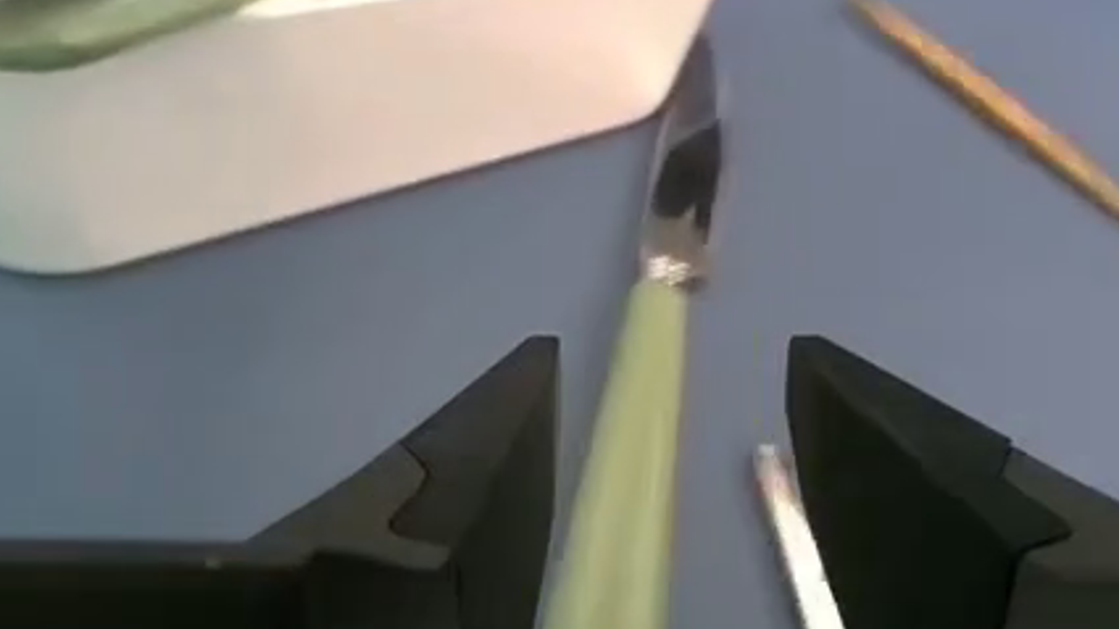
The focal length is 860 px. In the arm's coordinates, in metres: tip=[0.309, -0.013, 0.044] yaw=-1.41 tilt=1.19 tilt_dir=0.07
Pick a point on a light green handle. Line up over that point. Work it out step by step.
Light green handle: pixel (604, 617)
Where the gripper would land: (592, 547)
Gap right in the picture ≈ 0.002 m
Gap up in the picture ≈ -0.011 m
Picture right, in the arm's axes = (cos(yaw), sin(yaw)) = (cos(-1.41), sin(-1.41)) = (0.160, -0.987)
Picture up, in the arm's axes = (-sin(yaw), cos(yaw)) = (0.987, 0.160)
Move = gap right × picture right + gap up × picture up = 0.002 × (0.160, -0.987) + (-0.011) × (0.987, 0.160) = (-0.011, -0.004) m
New position = tip + move = (0.309, -0.013) + (-0.011, -0.004) = (0.298, -0.017) m
Length of the move = √((-0.011)² + (-0.004)²) = 0.012 m
Lined up before moving (within 0.02 m)? 0.012 < 0.02, so yes
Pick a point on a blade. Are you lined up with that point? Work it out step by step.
Blade: pixel (693, 130)
Where the gripper would land: (592, 547)
Gap right in the picture ≈ 0.028 m
Gap up in the picture ≈ 0.123 m
Picture right, in the arm's axes = (cos(yaw), sin(yaw)) = (cos(-1.41), sin(-1.41)) = (0.160, -0.987)
Picture up, in the arm's axes = (-sin(yaw), cos(yaw)) = (0.987, 0.160)
Move = gap right × picture right + gap up × picture up = 0.028 × (0.160, -0.987) + 0.123 × (0.987, 0.160) = (0.126, -0.008) m
New position = tip + move = (0.309, -0.013) + (0.126, -0.008) = (0.435, -0.021) m
Length of the move = √(0.126² + (-0.008)²) = 0.126 m
Lined up (within 0.02 m)? 0.126 ≥ 0.02, so no
